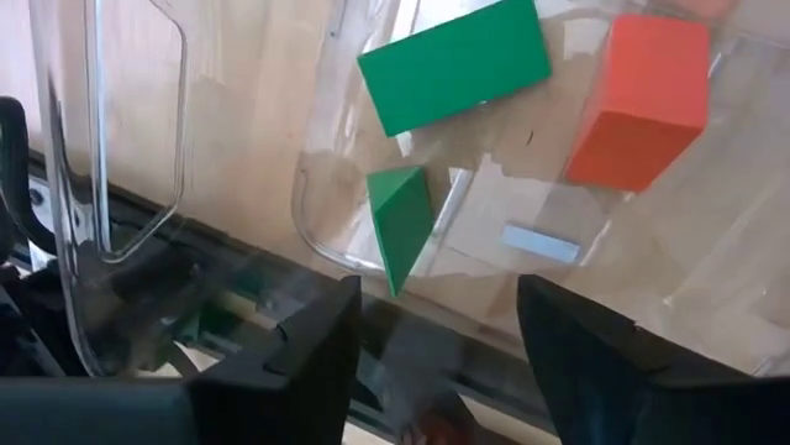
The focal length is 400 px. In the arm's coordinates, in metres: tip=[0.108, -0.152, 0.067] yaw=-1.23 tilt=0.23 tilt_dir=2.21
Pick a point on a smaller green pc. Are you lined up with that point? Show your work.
Smaller green pc: pixel (404, 223)
Where the gripper would land: (460, 196)
Offset right in the picture ≈ -0.019 m
Offset up in the picture ≈ 0.001 m
Picture right, in the arm's axes = (cos(yaw), sin(yaw)) = (cos(-1.23), sin(-1.23)) = (0.334, -0.942)
Picture up, in the arm's axes = (-sin(yaw), cos(yaw)) = (0.942, 0.334)
Move = offset right × picture right + offset up × picture up = -0.019 × (0.334, -0.942) + 0.001 × (0.942, 0.334) = (-0.005, 0.018) m
New position = tip + move = (0.108, -0.152) + (-0.005, 0.018) = (0.103, -0.134) m
Length of the move = √((-0.005)² + 0.018²) = 0.019 m
Lined up (within 0.02 m)? 0.019 < 0.02, so yes
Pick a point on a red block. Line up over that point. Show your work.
Red block: pixel (640, 101)
Where the gripper would land: (460, 196)
Offset right in the picture ≈ 0.056 m
Offset up in the picture ≈ 0.047 m
Picture right, in the arm's axes = (cos(yaw), sin(yaw)) = (cos(-1.23), sin(-1.23)) = (0.334, -0.942)
Picture up, in the arm's axes = (-sin(yaw), cos(yaw)) = (0.942, 0.334)
Move = offset right × picture right + offset up × picture up = 0.056 × (0.334, -0.942) + 0.047 × (0.942, 0.334) = (0.063, -0.037) m
New position = tip + move = (0.108, -0.152) + (0.063, -0.037) = (0.171, -0.189) m
Length of the move = √(0.063² + (-0.037)²) = 0.073 m
Lined up to begin with (within 0.02 m)? 0.073 ≥ 0.02, so no
